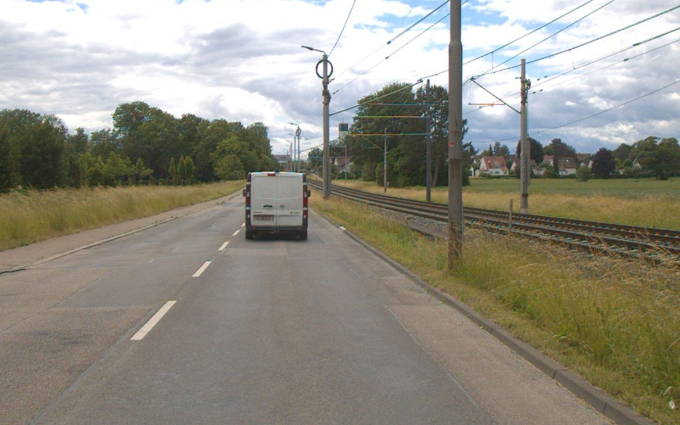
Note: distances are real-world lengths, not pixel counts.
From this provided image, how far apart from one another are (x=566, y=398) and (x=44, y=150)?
42.0 metres

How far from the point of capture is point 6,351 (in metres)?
7.72

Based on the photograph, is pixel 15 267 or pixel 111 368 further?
pixel 15 267

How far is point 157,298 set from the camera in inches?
451

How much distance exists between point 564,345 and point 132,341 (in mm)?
4215

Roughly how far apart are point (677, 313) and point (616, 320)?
1.80m

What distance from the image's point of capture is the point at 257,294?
39.5 ft

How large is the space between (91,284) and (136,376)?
729cm

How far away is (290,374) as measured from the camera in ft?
22.4

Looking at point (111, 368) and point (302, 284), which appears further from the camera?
point (302, 284)

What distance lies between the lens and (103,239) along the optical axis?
987 inches

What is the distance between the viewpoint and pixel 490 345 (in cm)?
819

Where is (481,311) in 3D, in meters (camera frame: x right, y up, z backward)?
(1.68, -1.12, -9.84)

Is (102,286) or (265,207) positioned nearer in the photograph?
(102,286)

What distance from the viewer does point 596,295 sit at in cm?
799

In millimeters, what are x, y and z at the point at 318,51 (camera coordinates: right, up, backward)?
(-1215, 8771, -46609)

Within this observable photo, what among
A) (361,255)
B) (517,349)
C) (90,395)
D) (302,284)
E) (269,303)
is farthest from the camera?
(361,255)

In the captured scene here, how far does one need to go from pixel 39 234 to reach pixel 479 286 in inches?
642

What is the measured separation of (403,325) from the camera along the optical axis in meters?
9.52

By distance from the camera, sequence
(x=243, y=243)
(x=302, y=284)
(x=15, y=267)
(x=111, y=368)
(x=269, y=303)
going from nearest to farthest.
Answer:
(x=111, y=368)
(x=269, y=303)
(x=302, y=284)
(x=15, y=267)
(x=243, y=243)

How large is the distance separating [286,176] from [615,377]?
1717 cm

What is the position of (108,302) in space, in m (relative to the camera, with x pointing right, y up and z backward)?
(-3.22, -1.18, -11.27)

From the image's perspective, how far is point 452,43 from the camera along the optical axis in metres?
13.0
